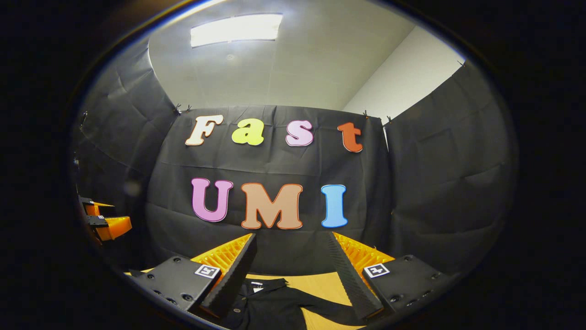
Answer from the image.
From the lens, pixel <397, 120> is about 108 cm away.
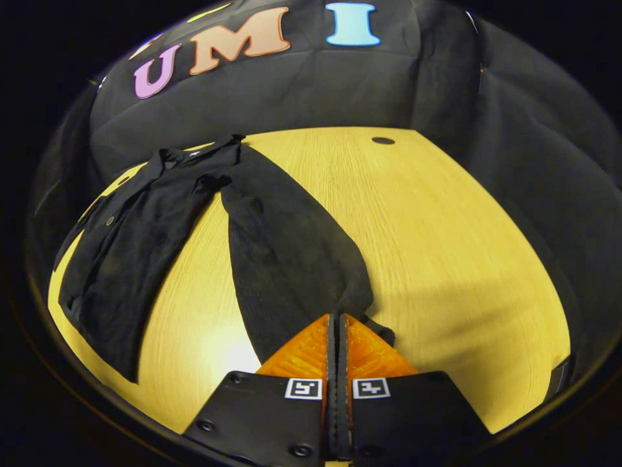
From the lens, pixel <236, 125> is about 69 cm away.
